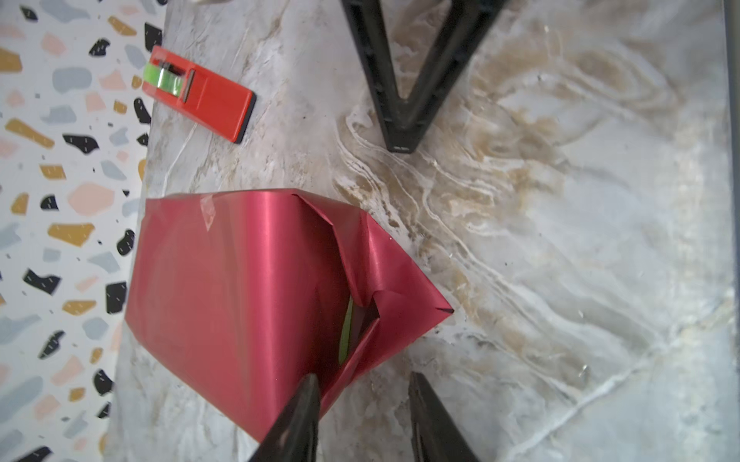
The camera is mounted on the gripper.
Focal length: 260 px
point (499, 446) distance from lens: 142 millimeters.
3D distance between the gift box at (347, 334) and point (431, 109): 147 millimeters.
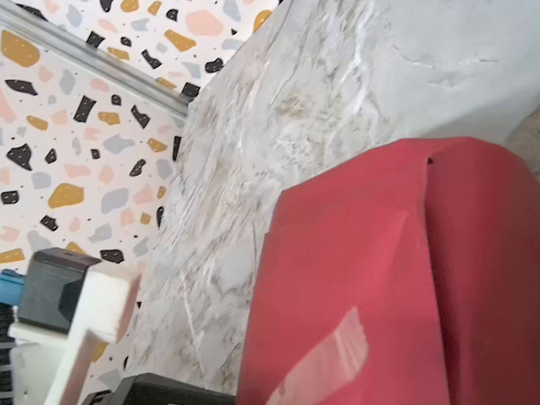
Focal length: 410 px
point (103, 154) distance from lens: 759 millimeters.
3D distance between point (142, 75) and point (423, 89): 653 millimeters.
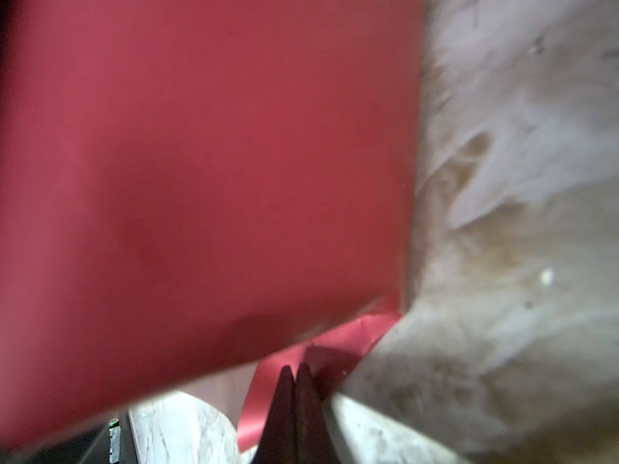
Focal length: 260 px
point (590, 294) distance from lens: 48 millimeters.
3D distance between point (439, 83) and point (590, 294): 55 millimeters.
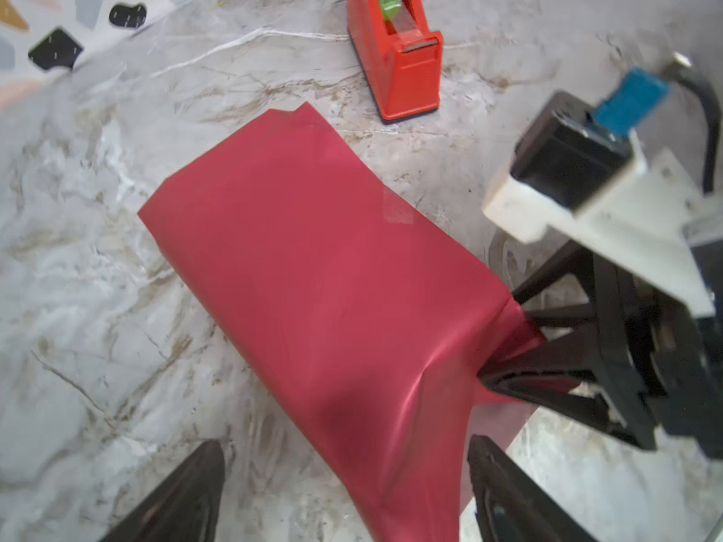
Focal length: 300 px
the red-orange tape dispenser at (398, 61) distance from lens: 277 millimeters.
3D distance between the red-orange tape dispenser at (398, 61) and point (172, 497): 313 millimeters.
